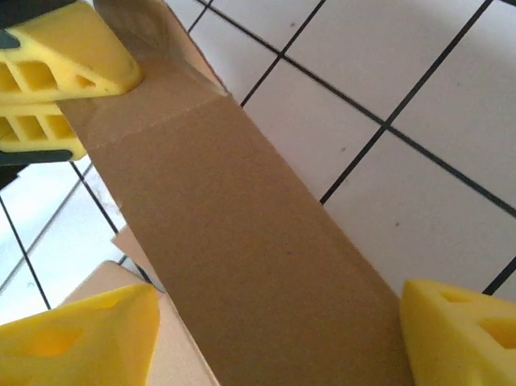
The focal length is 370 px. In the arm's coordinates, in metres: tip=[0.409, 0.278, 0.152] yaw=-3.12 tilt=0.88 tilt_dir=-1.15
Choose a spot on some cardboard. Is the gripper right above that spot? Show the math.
Cardboard: pixel (282, 305)
Where the gripper would land: (277, 301)
Error right in the picture ≈ 0.004 m
Error up in the picture ≈ 0.000 m
Picture right, in the arm's axes = (cos(yaw), sin(yaw)) = (cos(-3.12), sin(-3.12)) = (-1.000, -0.022)
Picture up, in the arm's axes = (-sin(yaw), cos(yaw)) = (0.022, -1.000)
Move = error right × picture right + error up × picture up = 0.004 × (-1.000, -0.022) + 0.000 × (0.022, -1.000) = (-0.004, 0.000) m
New position = tip + move = (0.409, 0.278) + (-0.004, 0.000) = (0.405, 0.278) m
Distance to move = √((-0.004)² + 0.000²) = 0.004 m
Lined up (within 0.02 m)? 0.004 < 0.02, so yes
